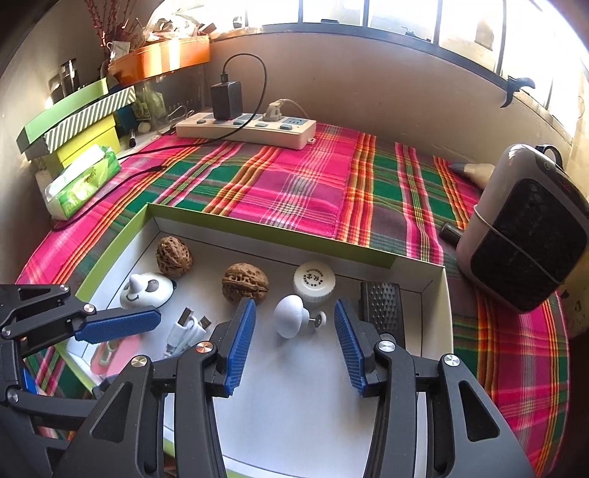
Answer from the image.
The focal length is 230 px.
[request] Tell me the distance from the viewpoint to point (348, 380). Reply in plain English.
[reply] I'd say 4.6 inches.
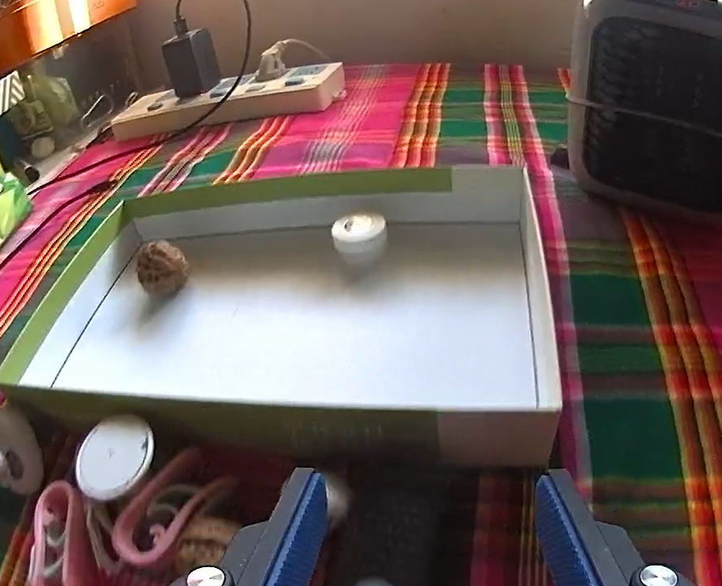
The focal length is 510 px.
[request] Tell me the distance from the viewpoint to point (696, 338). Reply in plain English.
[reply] I'd say 7.4 inches.
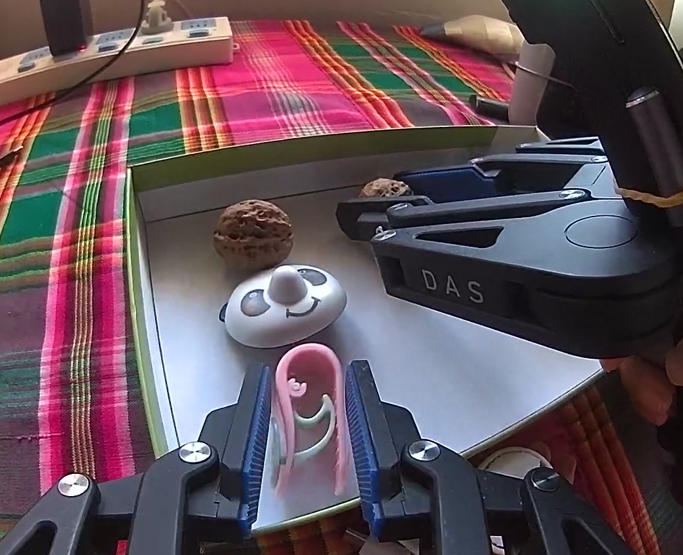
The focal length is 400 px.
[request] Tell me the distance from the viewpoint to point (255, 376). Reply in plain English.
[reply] I'd say 4.2 inches.
